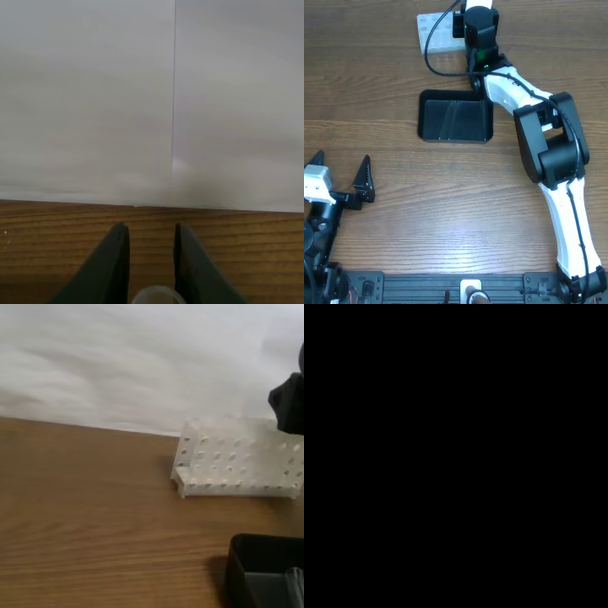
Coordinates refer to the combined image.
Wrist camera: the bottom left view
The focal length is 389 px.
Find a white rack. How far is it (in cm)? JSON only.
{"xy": [235, 461], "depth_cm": 49.5}
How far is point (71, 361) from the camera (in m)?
0.57
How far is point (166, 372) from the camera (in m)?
0.60
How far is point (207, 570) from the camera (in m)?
0.39
